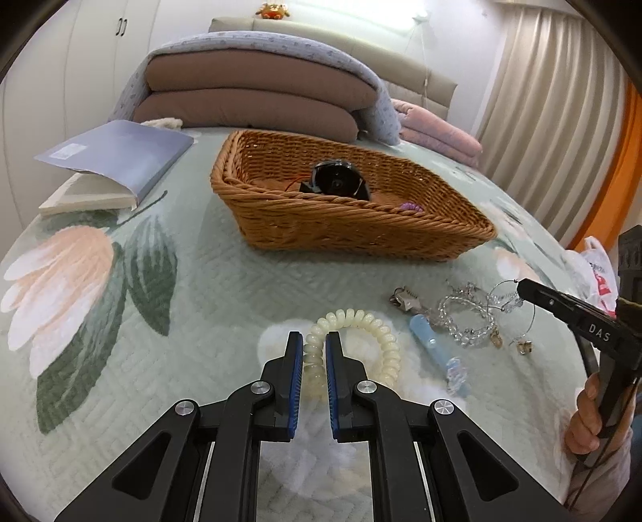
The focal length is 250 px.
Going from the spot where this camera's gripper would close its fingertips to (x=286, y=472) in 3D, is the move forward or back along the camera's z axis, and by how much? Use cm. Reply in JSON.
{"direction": "back", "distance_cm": 4.0}

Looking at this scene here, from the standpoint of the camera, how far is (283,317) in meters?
0.158

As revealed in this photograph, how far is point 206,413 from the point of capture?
6.5cm

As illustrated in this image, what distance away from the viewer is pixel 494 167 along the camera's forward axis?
1.568 metres

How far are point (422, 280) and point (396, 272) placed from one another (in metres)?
0.029

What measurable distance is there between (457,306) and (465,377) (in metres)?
0.081

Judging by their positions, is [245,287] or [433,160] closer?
[245,287]

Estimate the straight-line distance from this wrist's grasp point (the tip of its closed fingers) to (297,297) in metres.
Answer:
0.049

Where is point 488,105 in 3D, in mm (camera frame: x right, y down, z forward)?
(1604, -1578, 1466)

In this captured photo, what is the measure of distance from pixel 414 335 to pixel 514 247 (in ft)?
1.370

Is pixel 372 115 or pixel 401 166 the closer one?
pixel 401 166

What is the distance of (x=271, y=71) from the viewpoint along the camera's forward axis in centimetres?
44.5

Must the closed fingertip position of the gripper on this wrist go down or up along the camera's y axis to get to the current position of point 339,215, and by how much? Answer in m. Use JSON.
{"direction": "up", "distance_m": 0.072}

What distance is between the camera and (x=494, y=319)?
206 mm

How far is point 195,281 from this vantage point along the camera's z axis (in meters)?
0.161

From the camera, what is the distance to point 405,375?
14.6cm

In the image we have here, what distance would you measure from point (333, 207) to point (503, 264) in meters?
0.332

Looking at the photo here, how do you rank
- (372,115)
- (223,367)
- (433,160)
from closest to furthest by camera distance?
(223,367), (372,115), (433,160)

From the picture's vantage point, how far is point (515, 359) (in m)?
0.172

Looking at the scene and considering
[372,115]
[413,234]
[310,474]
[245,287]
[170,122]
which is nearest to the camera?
[310,474]

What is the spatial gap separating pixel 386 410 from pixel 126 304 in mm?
164

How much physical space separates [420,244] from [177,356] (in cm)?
21.8

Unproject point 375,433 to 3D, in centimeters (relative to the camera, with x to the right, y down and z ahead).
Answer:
(1.7, 4.5, 5.9)

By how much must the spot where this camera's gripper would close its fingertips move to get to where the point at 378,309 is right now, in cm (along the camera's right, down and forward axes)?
(4.8, -0.9, 5.2)

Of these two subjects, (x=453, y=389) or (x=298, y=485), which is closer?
(x=298, y=485)

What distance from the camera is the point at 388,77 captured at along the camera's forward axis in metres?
1.287

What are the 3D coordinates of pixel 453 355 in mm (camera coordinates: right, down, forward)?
(107, 63, 165)
